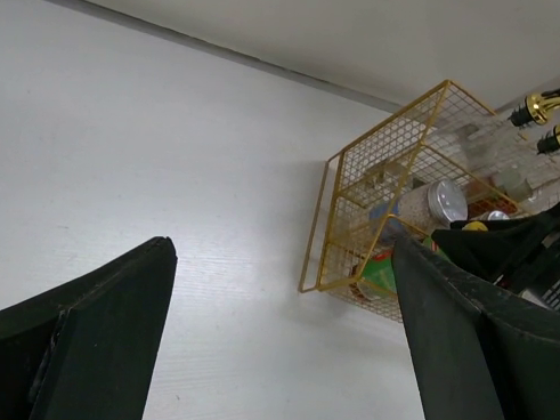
lens-to-cruet tops at (545, 107) distance (cm): 43.4
lens-to-spot at pixel (316, 334) distance (cm): 57.8
lens-to-spot at pixel (15, 71) distance (cm): 48.4
lens-to-spot at pixel (492, 344) distance (cm): 7.2
lens-to-spot at pixel (364, 324) distance (cm): 62.3
lens-to-spot at pixel (359, 411) distance (cm): 57.6
depth of the spot at pixel (250, 185) (cm): 59.6
